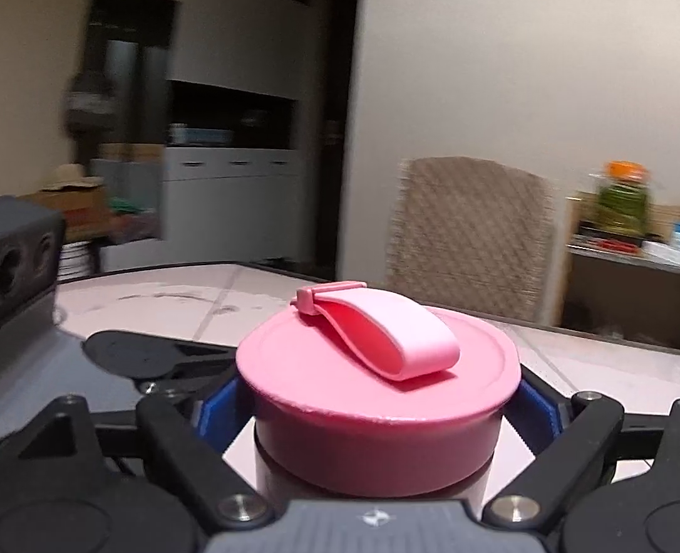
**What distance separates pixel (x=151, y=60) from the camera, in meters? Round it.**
Pixel (x=151, y=60) lies at roughly 2.21 m from the camera.

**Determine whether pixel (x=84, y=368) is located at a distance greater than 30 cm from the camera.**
No.

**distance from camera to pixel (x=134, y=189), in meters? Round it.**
Looking through the camera, pixel (x=134, y=189) is about 2.39 m away.

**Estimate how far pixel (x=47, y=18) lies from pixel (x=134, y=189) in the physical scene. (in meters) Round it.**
distance from pixel (x=134, y=189) to pixel (x=47, y=18) is roughly 1.08 m

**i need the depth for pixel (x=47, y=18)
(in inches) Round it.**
The camera is separated from pixel (x=47, y=18) by 68 in.

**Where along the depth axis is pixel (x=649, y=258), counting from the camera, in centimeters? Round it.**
The depth of pixel (x=649, y=258) is 81 cm.

